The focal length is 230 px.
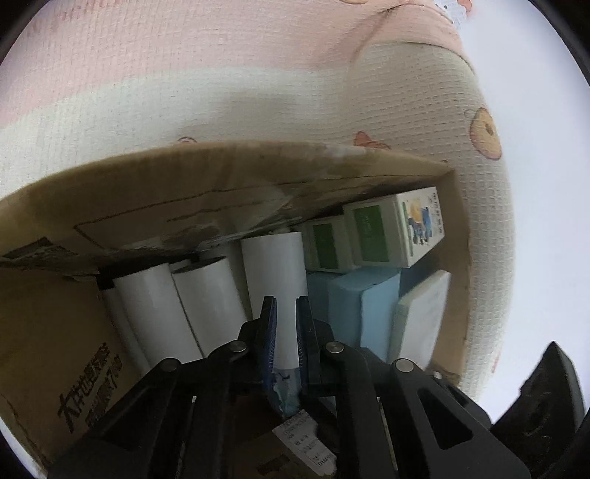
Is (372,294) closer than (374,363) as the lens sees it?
No

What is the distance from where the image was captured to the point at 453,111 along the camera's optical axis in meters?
0.162

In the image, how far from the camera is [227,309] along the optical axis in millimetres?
158

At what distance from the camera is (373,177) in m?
0.109

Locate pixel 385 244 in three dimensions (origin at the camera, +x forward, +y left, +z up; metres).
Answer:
(0.148, -0.064, 0.002)

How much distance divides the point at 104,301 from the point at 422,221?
0.830 ft

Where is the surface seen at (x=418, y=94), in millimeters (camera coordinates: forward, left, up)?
(183, -142, 172)

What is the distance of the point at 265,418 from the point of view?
0.211 m

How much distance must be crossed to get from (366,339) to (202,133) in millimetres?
266

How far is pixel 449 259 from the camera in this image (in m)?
0.191

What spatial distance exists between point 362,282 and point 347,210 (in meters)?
0.055

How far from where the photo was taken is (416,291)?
0.167 meters

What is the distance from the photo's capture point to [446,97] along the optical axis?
0.531ft

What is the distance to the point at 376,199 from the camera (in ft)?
0.477

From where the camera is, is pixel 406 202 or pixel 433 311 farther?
pixel 433 311

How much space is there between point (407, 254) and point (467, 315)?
14.3cm

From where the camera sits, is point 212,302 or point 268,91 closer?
point 212,302
